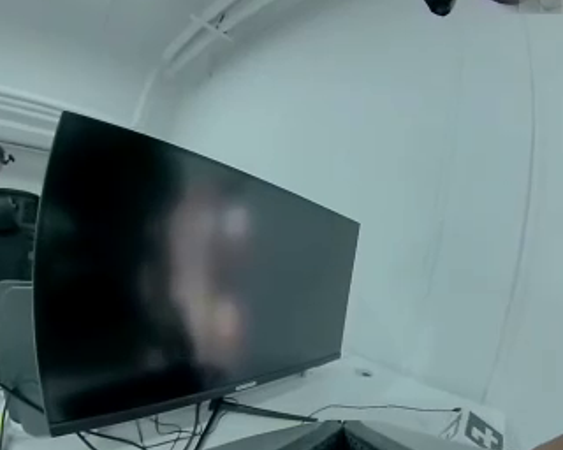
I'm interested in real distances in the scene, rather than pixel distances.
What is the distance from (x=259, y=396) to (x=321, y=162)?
0.984 metres

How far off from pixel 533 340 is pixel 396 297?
45.7 centimetres

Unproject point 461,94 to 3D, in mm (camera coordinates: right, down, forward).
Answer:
(608, -508, 809)

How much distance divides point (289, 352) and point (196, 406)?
220 mm

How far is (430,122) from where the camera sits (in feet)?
2.868

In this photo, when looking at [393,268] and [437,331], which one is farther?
[393,268]

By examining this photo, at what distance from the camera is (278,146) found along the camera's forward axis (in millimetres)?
1460

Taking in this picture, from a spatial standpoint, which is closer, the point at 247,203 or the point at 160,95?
the point at 247,203

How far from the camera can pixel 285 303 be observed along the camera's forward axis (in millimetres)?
467

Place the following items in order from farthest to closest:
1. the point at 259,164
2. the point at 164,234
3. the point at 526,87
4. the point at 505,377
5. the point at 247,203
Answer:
the point at 259,164 > the point at 526,87 > the point at 505,377 > the point at 247,203 > the point at 164,234

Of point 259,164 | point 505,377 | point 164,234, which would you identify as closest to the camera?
point 164,234

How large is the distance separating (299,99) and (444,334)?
4.356ft

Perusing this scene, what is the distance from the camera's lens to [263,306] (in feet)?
1.418

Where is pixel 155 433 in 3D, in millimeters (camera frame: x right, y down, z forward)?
(-239, 343, 362)

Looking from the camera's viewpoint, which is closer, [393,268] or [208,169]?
[208,169]

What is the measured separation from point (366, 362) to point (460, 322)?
36.5 centimetres

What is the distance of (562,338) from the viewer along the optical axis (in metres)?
0.420

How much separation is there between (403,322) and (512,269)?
38.9cm

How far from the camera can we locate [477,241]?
66.8cm

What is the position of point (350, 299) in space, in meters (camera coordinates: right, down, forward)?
(0.261, 0.280, 0.950)

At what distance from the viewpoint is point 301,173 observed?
4.220ft

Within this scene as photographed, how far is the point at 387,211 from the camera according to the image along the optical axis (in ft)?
3.016

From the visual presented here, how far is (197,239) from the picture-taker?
13.99 inches
